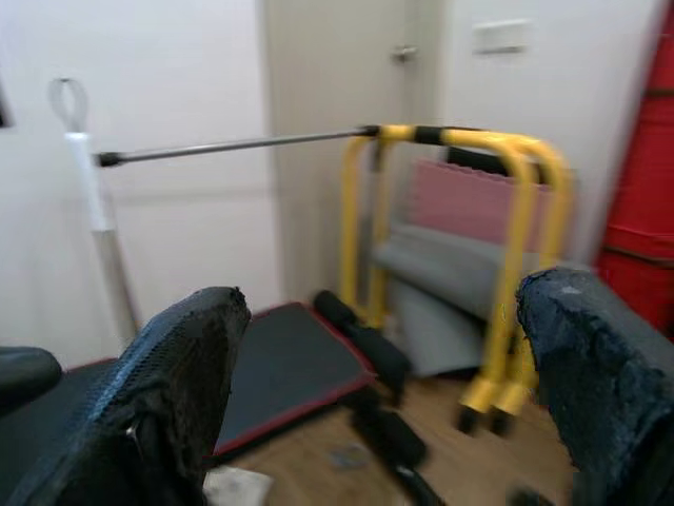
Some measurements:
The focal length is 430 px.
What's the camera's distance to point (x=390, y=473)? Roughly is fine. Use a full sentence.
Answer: The distance between the lens and point (x=390, y=473) is 0.97 m.
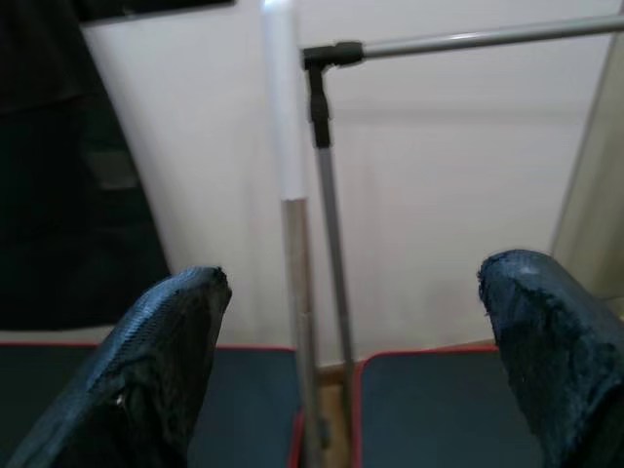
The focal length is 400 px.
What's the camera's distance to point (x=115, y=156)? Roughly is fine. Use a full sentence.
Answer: The distance between the lens and point (x=115, y=156) is 0.59 m.
